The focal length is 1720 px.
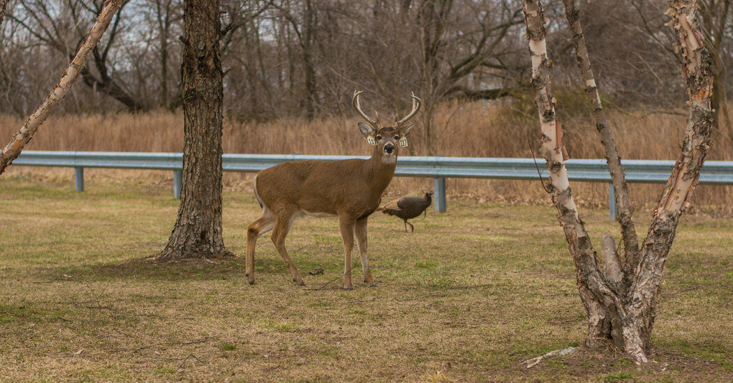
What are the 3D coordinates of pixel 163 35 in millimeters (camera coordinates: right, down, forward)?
(-7434, -5713, 62719)

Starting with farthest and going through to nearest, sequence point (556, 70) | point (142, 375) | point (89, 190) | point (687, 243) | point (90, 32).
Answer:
point (556, 70), point (89, 190), point (687, 243), point (90, 32), point (142, 375)

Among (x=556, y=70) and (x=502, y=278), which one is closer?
(x=502, y=278)

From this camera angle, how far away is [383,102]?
1543 inches

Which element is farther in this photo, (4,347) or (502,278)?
(502,278)

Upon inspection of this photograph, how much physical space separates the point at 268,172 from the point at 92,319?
4.44 meters

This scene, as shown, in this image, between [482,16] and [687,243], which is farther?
[482,16]

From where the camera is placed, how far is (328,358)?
1106 centimetres

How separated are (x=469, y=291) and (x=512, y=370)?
535 centimetres

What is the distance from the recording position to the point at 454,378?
32.6 feet

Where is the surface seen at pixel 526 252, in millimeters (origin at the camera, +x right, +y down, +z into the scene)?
(1890, 720, 20344)

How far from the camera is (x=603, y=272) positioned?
1150 cm

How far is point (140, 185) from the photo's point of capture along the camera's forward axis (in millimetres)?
39344

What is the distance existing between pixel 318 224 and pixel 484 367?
16.2 meters

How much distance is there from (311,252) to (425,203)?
10.4ft

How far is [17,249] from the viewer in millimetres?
21312

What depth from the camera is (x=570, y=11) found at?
1175 cm

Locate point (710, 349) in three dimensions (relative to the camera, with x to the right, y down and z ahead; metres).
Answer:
(2.23, 1.02, 11.12)

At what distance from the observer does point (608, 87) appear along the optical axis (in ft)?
164

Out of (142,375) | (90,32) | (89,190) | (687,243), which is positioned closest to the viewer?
(142,375)

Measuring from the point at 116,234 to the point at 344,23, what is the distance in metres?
33.7

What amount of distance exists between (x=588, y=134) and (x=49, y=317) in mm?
22070

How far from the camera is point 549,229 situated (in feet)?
80.4
